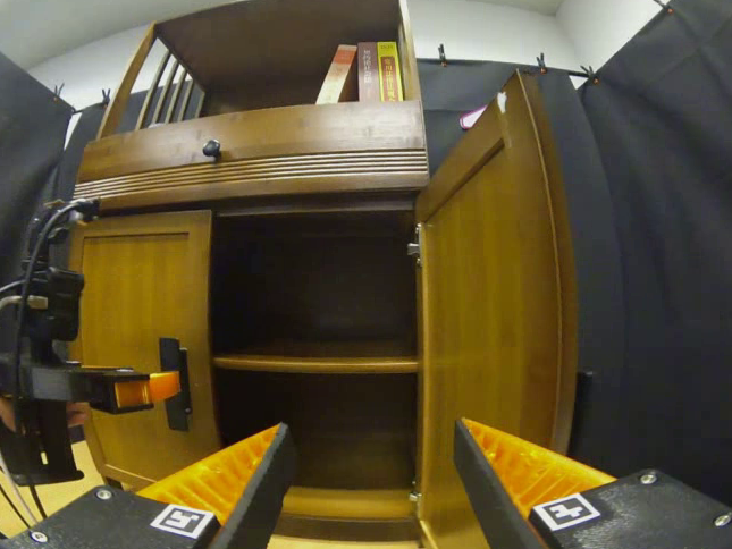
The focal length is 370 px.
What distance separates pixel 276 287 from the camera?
80.4 centimetres

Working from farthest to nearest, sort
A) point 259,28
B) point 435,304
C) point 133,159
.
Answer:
point 259,28, point 133,159, point 435,304

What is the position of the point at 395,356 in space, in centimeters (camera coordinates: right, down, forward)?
(4.0, 12.6, 47.7)

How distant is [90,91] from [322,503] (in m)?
2.180

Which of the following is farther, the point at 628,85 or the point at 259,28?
the point at 628,85

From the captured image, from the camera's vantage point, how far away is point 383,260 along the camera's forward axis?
2.654 ft

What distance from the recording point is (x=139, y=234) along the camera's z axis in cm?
46.6

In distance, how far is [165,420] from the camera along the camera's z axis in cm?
44.0

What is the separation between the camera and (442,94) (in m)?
1.034

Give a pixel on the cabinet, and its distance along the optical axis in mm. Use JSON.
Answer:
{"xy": [266, 168], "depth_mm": 462}

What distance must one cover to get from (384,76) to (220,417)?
748 millimetres

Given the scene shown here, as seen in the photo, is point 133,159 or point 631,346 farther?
point 631,346

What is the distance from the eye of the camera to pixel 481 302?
9.84 inches

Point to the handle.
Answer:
(176, 383)

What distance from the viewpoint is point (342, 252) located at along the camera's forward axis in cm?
81.1

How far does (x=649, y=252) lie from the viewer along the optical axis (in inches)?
34.54

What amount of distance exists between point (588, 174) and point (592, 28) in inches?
53.28

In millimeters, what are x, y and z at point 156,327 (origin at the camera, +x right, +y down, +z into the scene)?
(-296, 89, 450)

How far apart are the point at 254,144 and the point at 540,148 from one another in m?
0.422
